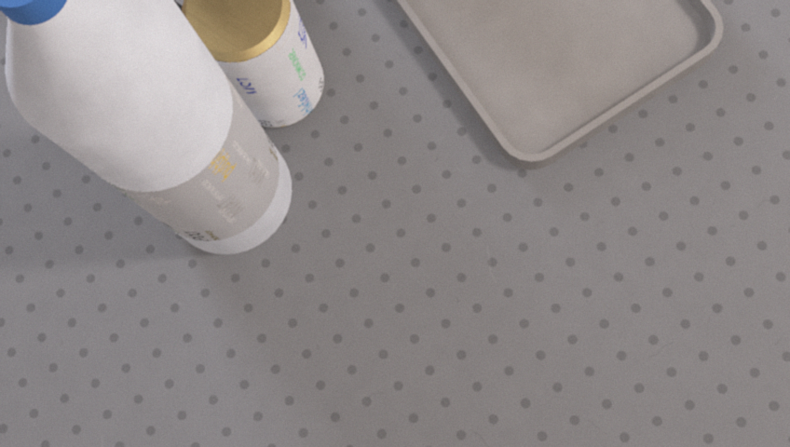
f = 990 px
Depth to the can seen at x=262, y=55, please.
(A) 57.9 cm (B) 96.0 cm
(A) 57.9 cm
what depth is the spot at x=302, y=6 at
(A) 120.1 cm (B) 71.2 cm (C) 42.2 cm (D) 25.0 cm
(B) 71.2 cm
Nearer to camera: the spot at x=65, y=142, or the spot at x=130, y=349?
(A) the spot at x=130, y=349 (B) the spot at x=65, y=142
(B) the spot at x=65, y=142
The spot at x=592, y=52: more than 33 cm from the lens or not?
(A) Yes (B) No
(A) Yes
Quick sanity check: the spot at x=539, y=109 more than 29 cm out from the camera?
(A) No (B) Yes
(B) Yes
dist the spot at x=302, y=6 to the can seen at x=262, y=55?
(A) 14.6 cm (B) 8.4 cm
(A) 14.6 cm
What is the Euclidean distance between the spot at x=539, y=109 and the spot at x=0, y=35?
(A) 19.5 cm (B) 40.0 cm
(B) 40.0 cm
